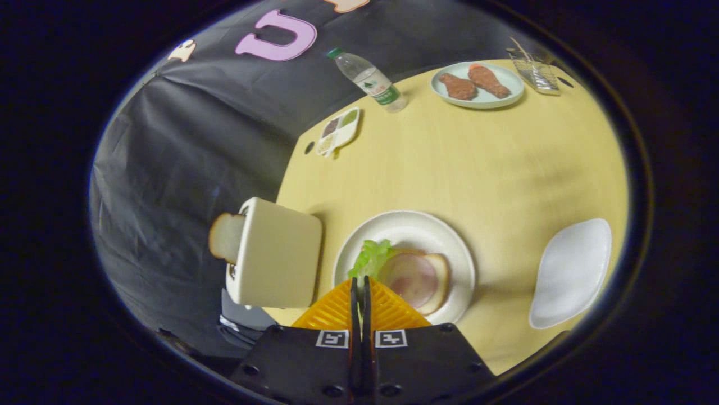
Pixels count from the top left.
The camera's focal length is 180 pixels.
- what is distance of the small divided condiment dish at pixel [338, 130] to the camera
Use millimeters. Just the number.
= 474
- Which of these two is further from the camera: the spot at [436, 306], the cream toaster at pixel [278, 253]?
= cream toaster at pixel [278, 253]
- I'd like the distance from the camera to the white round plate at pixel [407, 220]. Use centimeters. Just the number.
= 24.3
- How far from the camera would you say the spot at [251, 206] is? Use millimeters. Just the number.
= 268
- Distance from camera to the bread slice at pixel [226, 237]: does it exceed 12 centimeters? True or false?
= True.
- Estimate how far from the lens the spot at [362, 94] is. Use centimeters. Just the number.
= 59.8
